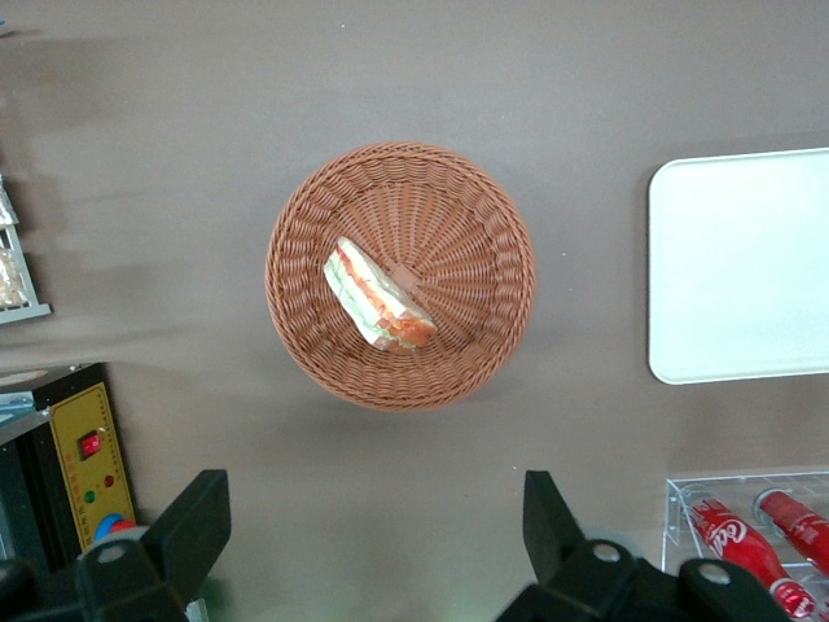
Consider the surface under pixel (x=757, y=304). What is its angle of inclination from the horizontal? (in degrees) 0
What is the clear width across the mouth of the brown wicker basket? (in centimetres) 27.5
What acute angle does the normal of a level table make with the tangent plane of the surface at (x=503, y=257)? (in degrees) 33
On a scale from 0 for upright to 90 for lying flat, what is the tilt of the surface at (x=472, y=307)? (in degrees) 85
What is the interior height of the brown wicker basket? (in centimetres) 4.3
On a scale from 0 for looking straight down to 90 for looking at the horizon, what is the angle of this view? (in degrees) 9
